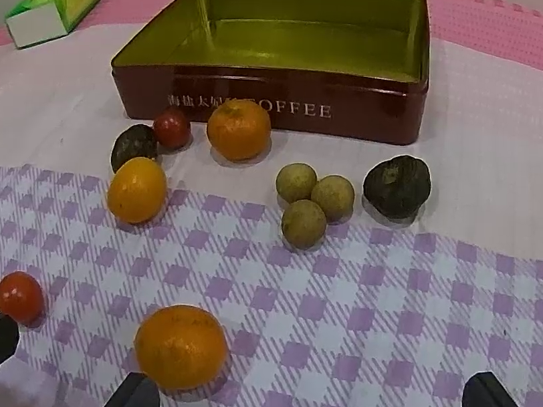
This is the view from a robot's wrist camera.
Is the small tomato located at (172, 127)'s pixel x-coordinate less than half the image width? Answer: yes
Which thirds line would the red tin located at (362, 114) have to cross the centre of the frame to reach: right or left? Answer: left
